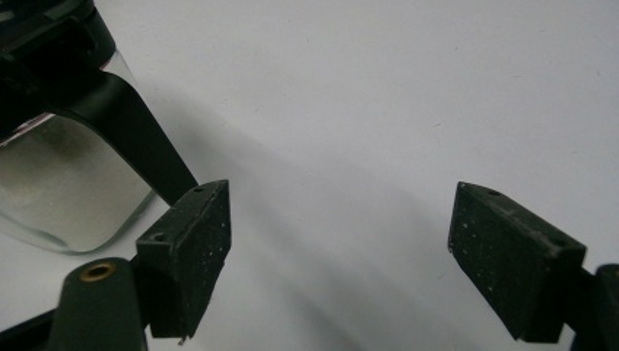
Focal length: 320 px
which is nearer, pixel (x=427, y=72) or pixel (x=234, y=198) pixel (x=234, y=198)
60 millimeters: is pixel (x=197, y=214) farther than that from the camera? yep
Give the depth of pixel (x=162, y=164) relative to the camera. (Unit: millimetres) 116 millimeters
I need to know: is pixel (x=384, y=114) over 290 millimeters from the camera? nope
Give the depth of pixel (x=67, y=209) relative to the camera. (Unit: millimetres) 124 millimeters
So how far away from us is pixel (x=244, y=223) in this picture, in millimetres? 151 millimeters
